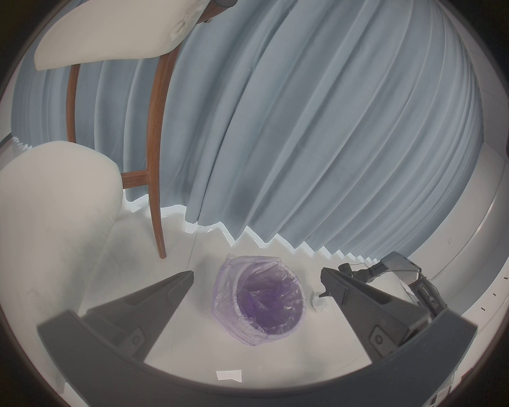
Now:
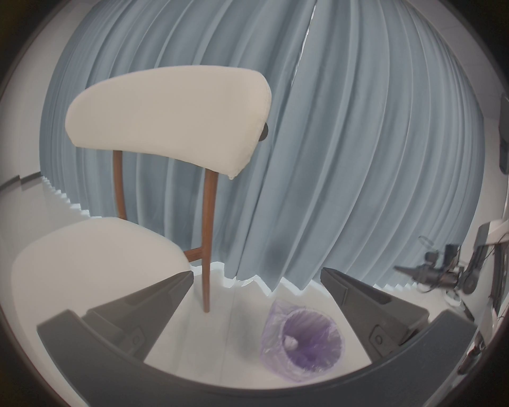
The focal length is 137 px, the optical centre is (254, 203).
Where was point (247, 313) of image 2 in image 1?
[207, 260]
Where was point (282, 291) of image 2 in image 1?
[245, 241]
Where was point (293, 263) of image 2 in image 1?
[260, 212]
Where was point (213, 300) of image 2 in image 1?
[172, 245]
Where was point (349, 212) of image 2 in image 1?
[328, 164]
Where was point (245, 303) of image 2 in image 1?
[206, 250]
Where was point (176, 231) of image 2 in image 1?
[134, 165]
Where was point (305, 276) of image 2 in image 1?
[272, 227]
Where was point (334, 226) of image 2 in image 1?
[310, 177]
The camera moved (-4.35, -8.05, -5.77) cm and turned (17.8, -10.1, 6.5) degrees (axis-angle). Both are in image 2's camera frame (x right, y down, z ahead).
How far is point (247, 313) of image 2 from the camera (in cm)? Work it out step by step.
In image 1: (207, 260)
Lens distortion: too large to triangulate
Estimated depth ≈ 54.1 cm
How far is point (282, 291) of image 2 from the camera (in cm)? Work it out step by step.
In image 1: (245, 241)
Lens distortion: too large to triangulate
Estimated depth ≈ 70.1 cm
